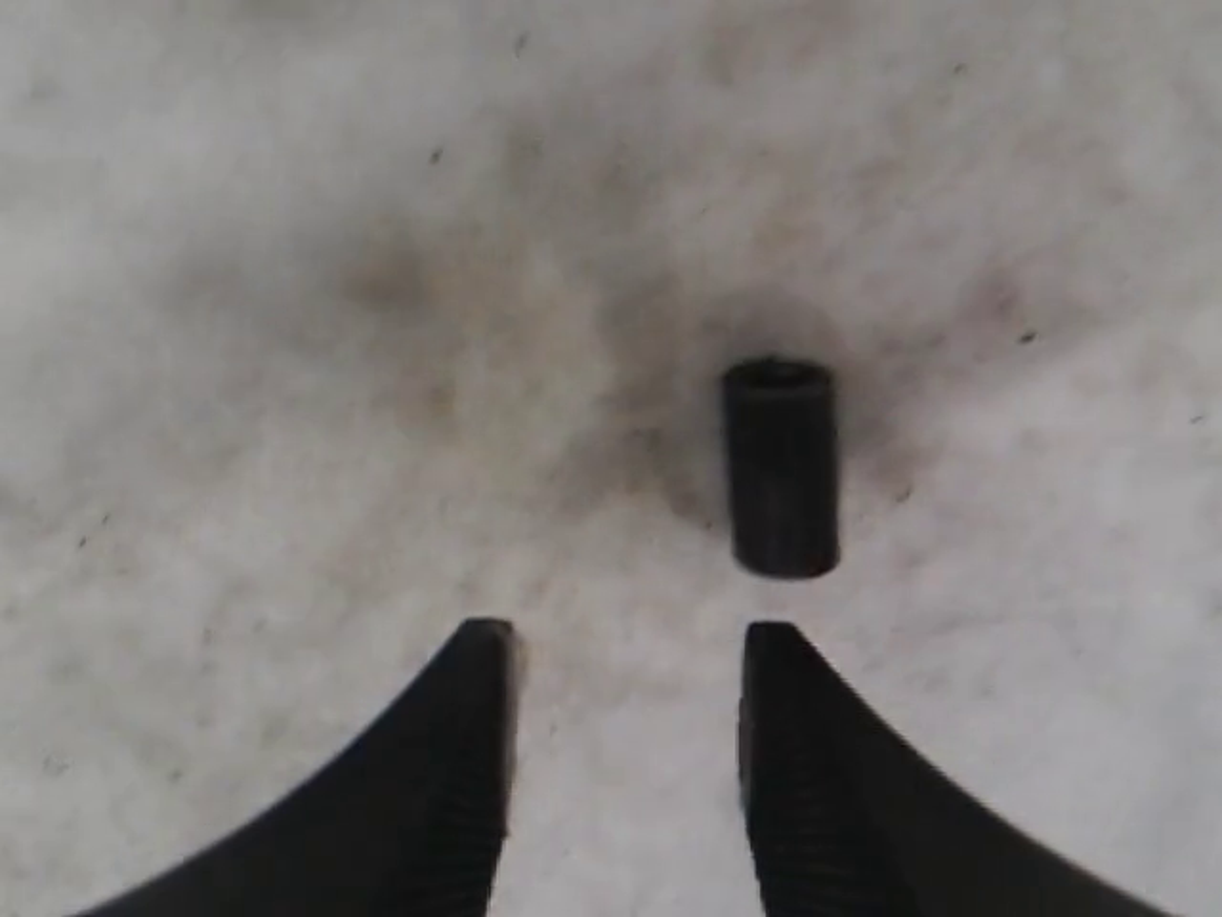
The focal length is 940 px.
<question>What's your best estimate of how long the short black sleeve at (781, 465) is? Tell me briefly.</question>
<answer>I'd say 36 mm.</answer>
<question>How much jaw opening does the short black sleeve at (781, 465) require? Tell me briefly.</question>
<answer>18 mm wide.</answer>
